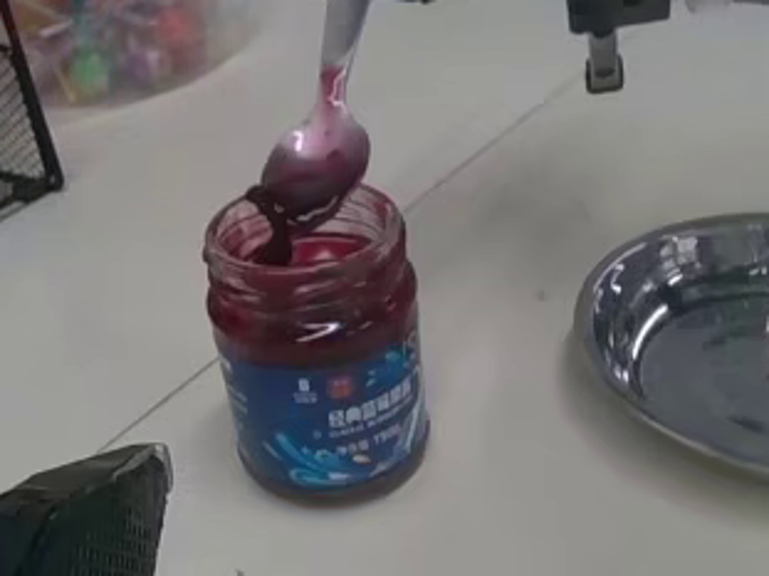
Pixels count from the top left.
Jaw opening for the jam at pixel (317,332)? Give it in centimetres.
5.1 cm
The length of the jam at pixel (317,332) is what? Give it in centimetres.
7.5 cm
